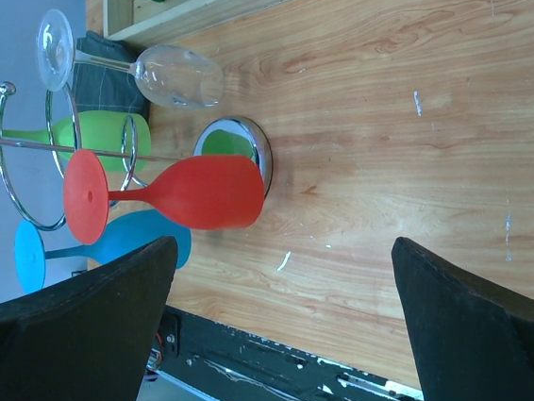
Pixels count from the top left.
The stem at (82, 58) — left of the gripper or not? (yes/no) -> yes
